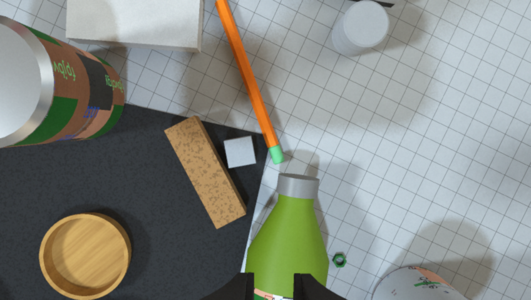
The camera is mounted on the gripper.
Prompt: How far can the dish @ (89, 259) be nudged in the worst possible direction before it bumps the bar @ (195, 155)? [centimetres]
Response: 7

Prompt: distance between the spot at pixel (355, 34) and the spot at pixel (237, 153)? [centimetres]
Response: 12

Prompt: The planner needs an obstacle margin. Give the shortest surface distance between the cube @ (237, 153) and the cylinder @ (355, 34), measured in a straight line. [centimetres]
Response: 9

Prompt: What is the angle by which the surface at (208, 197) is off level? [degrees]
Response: 0

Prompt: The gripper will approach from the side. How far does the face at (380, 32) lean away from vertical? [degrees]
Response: 90

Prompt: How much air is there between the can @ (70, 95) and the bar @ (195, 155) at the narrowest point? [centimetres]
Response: 4

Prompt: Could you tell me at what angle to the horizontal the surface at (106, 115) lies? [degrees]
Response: 90

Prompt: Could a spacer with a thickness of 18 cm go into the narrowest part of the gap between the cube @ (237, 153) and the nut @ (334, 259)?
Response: No

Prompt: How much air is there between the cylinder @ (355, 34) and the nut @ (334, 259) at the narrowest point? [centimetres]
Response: 16

